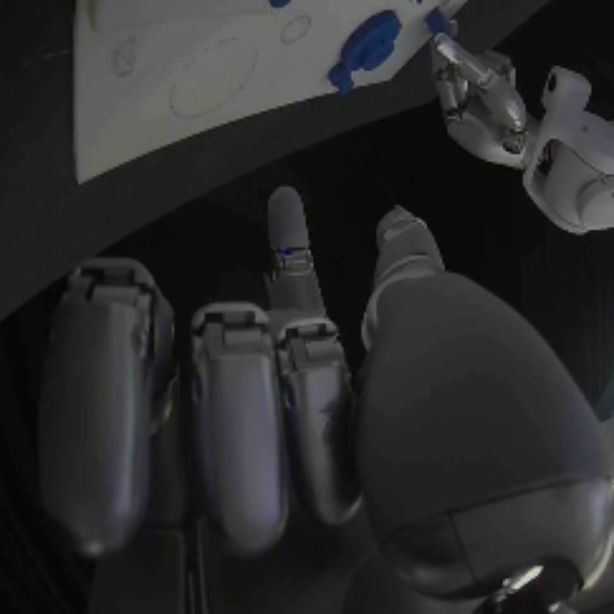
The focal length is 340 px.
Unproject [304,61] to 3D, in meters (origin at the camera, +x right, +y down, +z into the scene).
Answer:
(-0.007, -0.158, 0.247)

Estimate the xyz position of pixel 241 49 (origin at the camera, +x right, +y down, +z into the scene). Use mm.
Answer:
(-46, -127, 188)

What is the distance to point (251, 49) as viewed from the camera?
19.3 cm

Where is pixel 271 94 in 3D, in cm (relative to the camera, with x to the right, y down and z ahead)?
(-3.4, -14.2, 26.5)

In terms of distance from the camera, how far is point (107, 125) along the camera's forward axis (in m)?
0.169

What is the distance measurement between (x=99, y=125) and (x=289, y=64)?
145 millimetres

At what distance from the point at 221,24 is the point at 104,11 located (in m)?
0.079

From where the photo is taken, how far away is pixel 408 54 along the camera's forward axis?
35.9 cm

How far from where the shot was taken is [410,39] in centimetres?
32.0

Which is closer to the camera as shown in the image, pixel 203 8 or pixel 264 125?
pixel 203 8

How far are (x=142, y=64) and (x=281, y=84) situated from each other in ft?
0.444

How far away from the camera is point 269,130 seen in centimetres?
33.9

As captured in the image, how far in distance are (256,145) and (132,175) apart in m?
0.150

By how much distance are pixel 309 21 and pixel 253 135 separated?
0.449 ft

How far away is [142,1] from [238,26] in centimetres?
8.0

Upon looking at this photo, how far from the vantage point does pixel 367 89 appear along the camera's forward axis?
1.329 ft

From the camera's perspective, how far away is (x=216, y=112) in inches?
9.29

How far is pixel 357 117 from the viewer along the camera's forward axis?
0.492m

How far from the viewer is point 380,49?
0.257m
